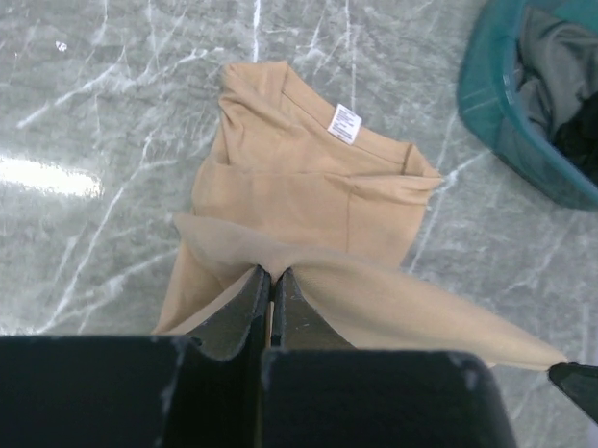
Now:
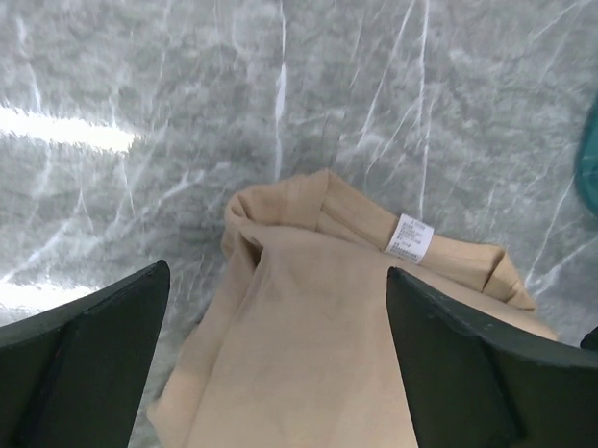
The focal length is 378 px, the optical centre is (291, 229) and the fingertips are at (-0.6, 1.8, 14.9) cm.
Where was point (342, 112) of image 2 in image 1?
[297, 31]
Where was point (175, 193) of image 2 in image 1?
[187, 61]
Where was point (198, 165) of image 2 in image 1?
[203, 46]
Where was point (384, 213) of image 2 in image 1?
[326, 104]
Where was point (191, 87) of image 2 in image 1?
out of view
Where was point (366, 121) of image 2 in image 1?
[313, 40]
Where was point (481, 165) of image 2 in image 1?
[392, 85]
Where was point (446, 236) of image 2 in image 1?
[371, 129]
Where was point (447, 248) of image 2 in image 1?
[371, 137]
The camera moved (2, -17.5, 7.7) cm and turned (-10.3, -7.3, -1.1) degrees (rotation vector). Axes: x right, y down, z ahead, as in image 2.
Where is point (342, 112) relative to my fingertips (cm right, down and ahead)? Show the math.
Match in image 1: (297, 31)
Lens distortion: small
Corrected for the turn = (297, 31) rotated by (10.3, 7.3, 1.1) degrees = (355, -68)
Disparity in y = -68 - 112 = -180 px
Pixels from centre = -68 - 229 = -297 px
Depth = (focal length * move down - pixels from centre * move ahead) / disparity = (378 * (-17.5) - (-297) * 7.7) / (-180) = (-6615 - (-2286.9)) / (-180) = -4328.1 / (-180) = 24.0 cm
Right of the camera = (x - centre x) * depth / focal length = (342 - 291) * 24.0 / 378 = 3.2 cm
Down from the camera = (y - centre y) * depth / focal length = (112 - 229) * 24.0 / 378 = -7.4 cm
From the fingertips = (right, down, depth) - fingertips = (3.2, -7.4, 24.0) - (-0.6, 1.8, 14.9) = (3.8, -9.2, 9.1) cm
Between the fingers? no
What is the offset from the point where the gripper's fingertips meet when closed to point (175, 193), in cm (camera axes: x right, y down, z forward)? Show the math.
Match in image 1: (187, 61)
Lens distortion: small
Corrected for the turn = (187, 61) rotated by (10.3, 7.3, 1.1) degrees = (234, -24)
Disparity in y = -24 - 193 = -217 px
Pixels from centre = -24 - 229 = -253 px
Depth = (focal length * move down - pixels from centre * move ahead) / disparity = (378 * (-17.5) - (-253) * 7.7) / (-217) = (-6615 - (-1948.1)) / (-217) = -4666.9 / (-217) = 21.5 cm
Right of the camera = (x - centre x) * depth / focal length = (175 - 291) * 21.5 / 378 = -6.6 cm
Down from the camera = (y - centre y) * depth / focal length = (193 - 229) * 21.5 / 378 = -2.0 cm
From the fingertips = (right, down, depth) - fingertips = (-6.6, -2.0, 21.5) - (-0.6, 1.8, 14.9) = (-6.0, -3.8, 6.6) cm
Between the fingers? no
